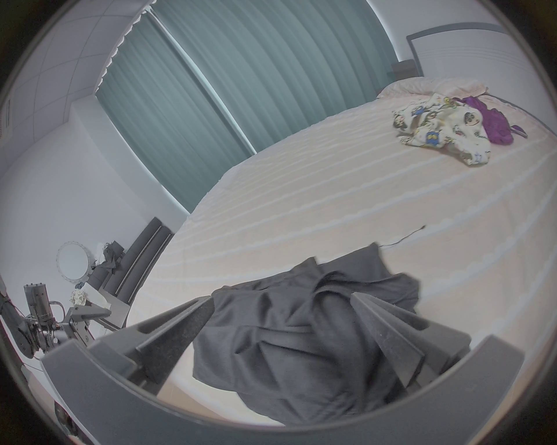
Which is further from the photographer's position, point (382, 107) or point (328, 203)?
point (382, 107)

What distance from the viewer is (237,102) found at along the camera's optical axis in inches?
47.51

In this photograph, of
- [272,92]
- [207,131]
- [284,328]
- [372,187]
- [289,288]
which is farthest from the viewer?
[207,131]

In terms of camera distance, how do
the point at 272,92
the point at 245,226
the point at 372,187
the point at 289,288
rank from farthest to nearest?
the point at 272,92, the point at 245,226, the point at 372,187, the point at 289,288

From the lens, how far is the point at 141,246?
4.946ft

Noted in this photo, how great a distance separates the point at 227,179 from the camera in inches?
42.91

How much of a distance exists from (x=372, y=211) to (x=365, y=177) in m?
0.11

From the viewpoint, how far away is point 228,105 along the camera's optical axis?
4.045 ft

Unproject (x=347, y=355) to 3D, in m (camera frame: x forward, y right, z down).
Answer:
(0.104, 0.065, 0.123)

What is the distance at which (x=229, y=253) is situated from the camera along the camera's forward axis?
0.37m

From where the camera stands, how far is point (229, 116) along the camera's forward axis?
4.286 ft

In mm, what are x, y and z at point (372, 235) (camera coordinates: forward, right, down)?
(203, 141, 19)

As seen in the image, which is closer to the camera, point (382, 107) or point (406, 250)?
point (406, 250)

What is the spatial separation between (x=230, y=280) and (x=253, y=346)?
0.17m

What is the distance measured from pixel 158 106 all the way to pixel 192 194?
1298mm

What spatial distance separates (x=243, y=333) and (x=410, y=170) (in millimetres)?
407

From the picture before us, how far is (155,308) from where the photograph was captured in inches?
14.22

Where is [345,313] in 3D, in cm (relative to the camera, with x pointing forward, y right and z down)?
(13.3, 7.0, 9.4)

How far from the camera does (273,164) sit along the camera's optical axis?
2.397 ft

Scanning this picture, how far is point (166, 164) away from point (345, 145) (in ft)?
7.44

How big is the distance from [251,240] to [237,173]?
834 millimetres

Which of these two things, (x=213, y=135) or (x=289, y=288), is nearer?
(x=289, y=288)

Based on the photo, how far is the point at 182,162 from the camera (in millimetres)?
1711
